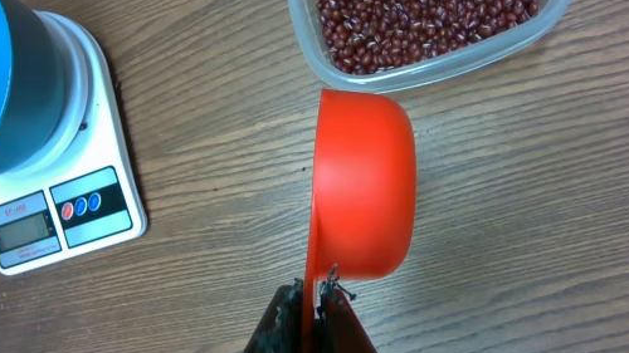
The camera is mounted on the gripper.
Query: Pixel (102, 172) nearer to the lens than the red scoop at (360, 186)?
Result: Nope.
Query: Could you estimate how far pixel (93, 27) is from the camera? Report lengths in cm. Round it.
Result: Looks like 37 cm.
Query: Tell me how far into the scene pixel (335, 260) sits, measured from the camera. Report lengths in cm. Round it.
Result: Its depth is about 10 cm.
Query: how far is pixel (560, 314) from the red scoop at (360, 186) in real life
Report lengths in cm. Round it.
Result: Approximately 25 cm.
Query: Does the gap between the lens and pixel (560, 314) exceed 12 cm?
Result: Yep.
